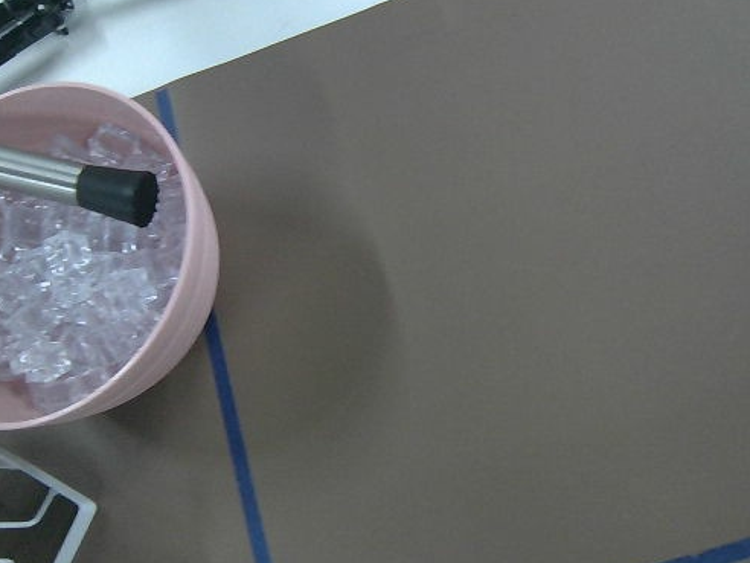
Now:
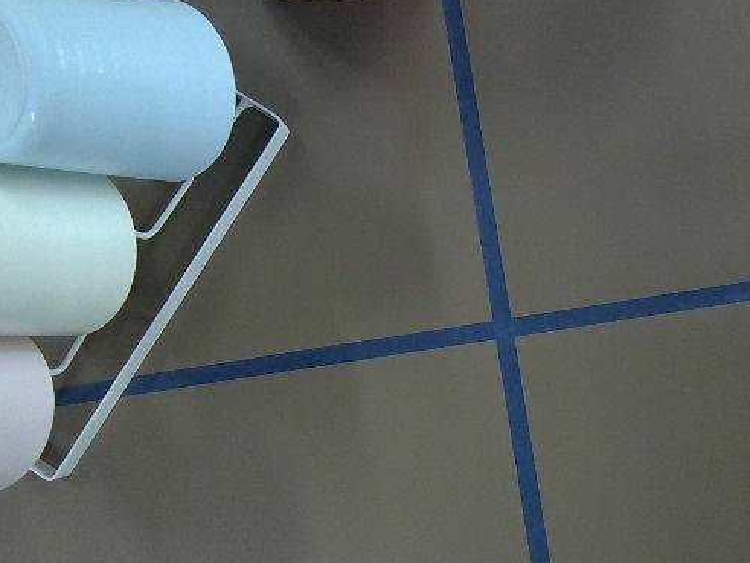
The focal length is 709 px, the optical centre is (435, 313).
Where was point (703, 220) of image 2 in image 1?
[456, 550]
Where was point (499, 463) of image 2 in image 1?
out of view
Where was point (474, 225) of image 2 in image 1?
out of view
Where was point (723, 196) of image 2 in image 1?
[471, 523]
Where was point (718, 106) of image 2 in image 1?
[457, 437]
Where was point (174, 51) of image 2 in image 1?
out of view
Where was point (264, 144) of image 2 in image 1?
[75, 523]
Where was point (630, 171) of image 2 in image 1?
[386, 510]
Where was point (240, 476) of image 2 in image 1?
out of view
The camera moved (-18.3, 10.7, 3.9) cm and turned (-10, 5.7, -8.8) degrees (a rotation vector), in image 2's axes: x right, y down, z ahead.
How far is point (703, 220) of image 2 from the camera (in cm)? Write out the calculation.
In image 1: (456, 550)
Lens distortion: small
With the camera's turn undone = (456, 550) rotated by (10, -5.7, 8.8) degrees = (360, 415)
Shift in x = 360 − 703 = -343 px
Pixels from centre = 360 − 435 = -75 px
Depth = (focal length × move right − pixels from centre × move ahead) ÷ shift = (709 × (-18.3) − (-75) × 3.9) ÷ (-343) = (-12974.7 − (-292.5)) ÷ (-343) = -12682.2 ÷ (-343) = 37.0 cm
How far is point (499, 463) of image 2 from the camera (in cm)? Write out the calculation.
In image 1: out of view, so can't triangulate
Depth by eye ≈ 36.9 cm
